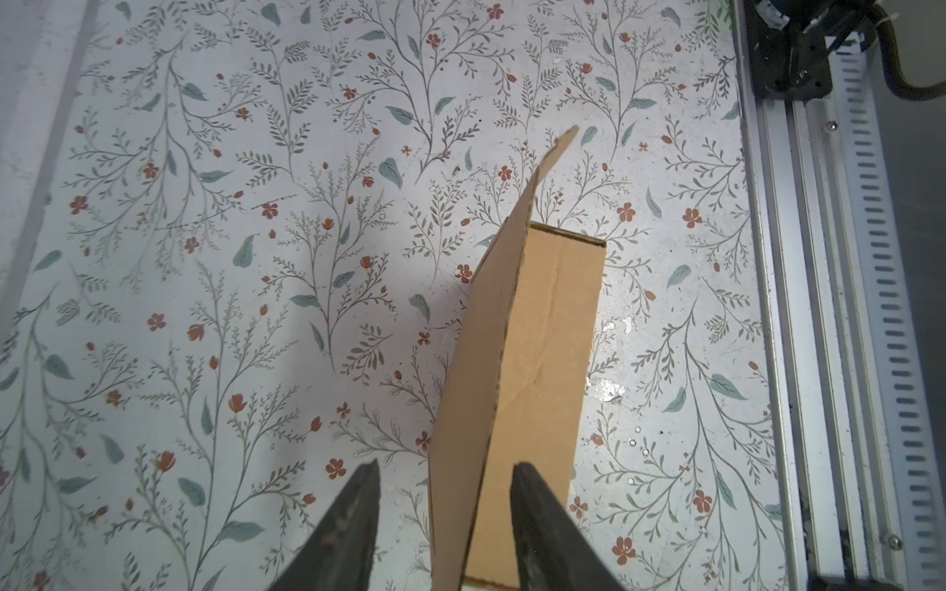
> Does the direction the gripper faces take it within 5 cm of the box at (523, 390)?
yes
> How far does the arm still need to advance before the fingertips are even with the box at (523, 390)? Measure in cm.
4.9
